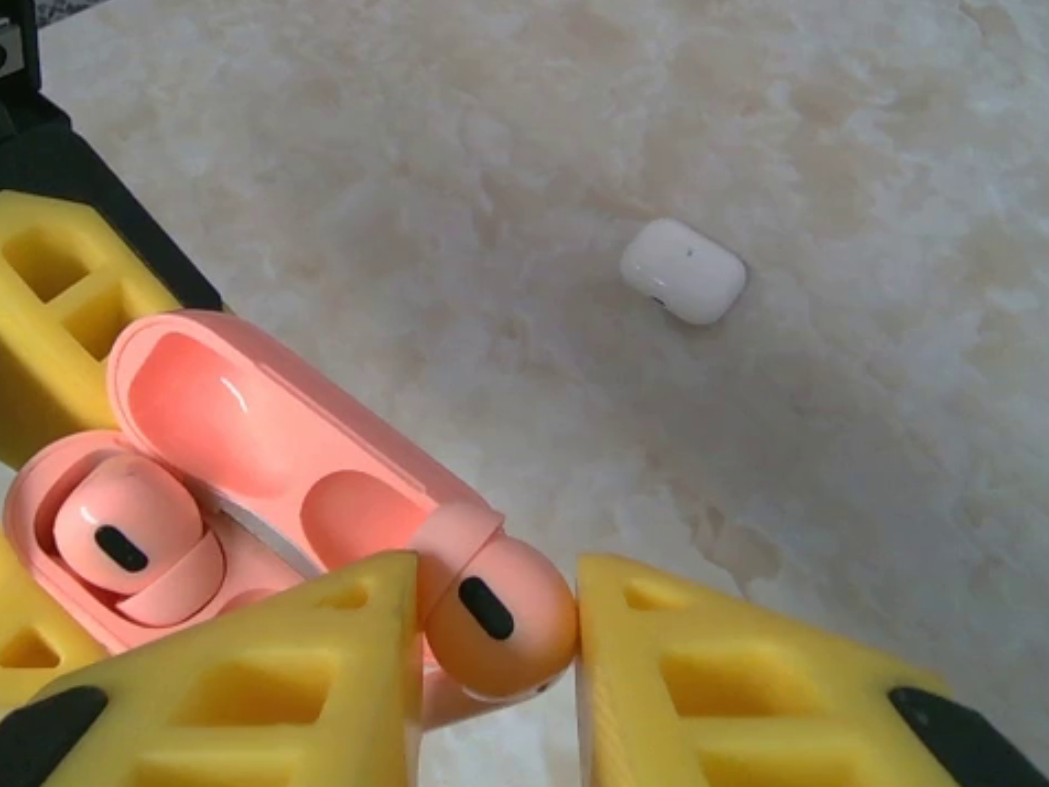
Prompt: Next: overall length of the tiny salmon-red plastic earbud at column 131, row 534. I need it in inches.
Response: 0.8

